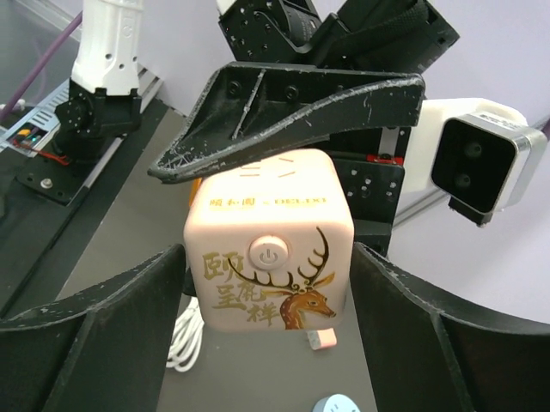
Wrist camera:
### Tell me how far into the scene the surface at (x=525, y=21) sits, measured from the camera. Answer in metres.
I'd estimate 0.613 metres.

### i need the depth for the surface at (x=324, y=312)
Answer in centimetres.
12.6 centimetres or so.

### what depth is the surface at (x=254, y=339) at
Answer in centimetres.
I'd estimate 54.5 centimetres.

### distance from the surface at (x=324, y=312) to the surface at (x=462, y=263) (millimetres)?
The distance is about 775 millimetres.

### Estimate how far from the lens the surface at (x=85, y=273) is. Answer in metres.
I'd say 0.439 metres.

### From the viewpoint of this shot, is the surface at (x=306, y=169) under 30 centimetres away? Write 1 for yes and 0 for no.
1

